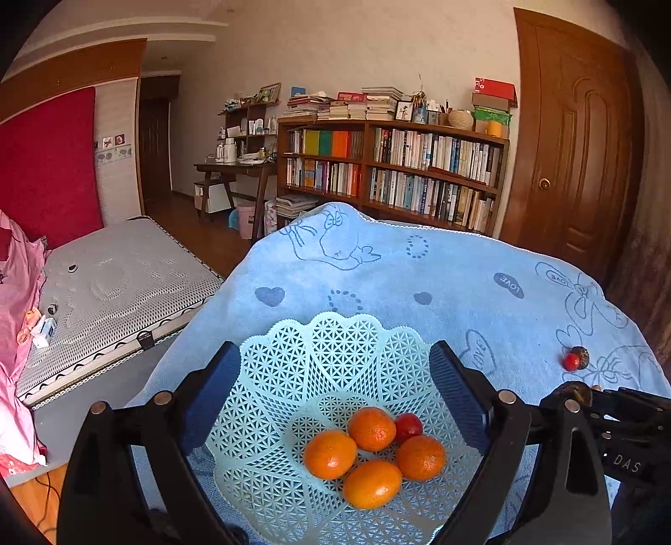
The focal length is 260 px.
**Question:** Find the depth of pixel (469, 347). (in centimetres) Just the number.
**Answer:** 29.0

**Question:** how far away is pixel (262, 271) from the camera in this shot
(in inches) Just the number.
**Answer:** 12.4

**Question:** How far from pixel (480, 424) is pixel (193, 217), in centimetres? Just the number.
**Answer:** 356.3

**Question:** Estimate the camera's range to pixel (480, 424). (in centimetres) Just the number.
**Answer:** 6.0

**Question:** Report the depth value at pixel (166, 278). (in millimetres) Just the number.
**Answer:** 1012

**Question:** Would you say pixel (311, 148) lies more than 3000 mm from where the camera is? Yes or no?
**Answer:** no

